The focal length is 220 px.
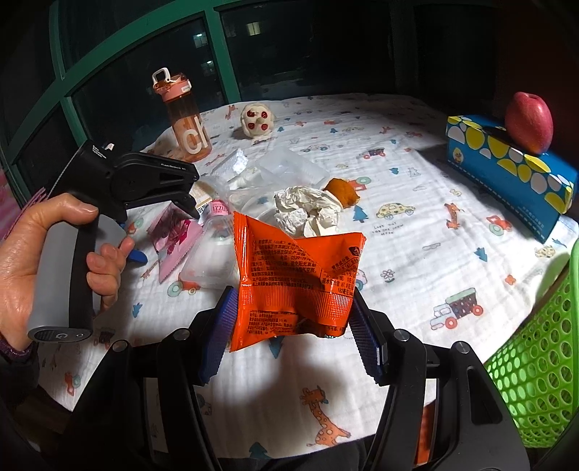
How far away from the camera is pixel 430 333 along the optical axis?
133 millimetres

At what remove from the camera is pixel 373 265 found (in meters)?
0.195

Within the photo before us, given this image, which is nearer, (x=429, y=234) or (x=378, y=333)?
(x=378, y=333)

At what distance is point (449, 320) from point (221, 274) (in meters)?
0.216

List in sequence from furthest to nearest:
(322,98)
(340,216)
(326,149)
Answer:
(322,98)
(326,149)
(340,216)

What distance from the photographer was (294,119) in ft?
1.792

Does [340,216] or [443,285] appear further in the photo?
[340,216]

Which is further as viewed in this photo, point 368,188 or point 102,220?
point 368,188

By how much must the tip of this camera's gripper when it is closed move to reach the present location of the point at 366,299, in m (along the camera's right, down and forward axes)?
(0.060, 0.017, 0.041)

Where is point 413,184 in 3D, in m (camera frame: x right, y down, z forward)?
(0.169, -0.068, 0.270)

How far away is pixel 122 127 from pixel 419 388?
926 mm

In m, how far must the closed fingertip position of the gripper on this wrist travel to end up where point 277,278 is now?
0.018

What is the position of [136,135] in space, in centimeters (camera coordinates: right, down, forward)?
(-55.5, -35.2, 59.8)

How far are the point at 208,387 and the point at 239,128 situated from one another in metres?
0.625

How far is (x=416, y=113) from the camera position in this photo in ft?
1.623

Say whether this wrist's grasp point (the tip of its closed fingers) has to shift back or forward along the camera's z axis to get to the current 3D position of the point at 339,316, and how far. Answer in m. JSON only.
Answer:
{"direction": "back", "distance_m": 0.028}

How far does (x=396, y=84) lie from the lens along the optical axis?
618 millimetres

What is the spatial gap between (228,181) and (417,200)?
0.908ft

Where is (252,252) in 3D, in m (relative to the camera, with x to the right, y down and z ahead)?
(-0.022, 0.011, 0.124)

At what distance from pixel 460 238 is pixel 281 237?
0.197 m

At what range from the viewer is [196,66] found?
0.496 metres

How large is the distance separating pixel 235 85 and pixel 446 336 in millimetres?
750

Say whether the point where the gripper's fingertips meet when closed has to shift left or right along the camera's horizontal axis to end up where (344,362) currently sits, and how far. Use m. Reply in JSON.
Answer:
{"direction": "right", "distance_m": 0.036}

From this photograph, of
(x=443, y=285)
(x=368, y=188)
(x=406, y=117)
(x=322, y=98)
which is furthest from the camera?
(x=322, y=98)

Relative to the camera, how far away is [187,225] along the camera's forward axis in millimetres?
236

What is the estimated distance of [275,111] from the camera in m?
0.601

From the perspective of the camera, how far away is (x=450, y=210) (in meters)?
0.221
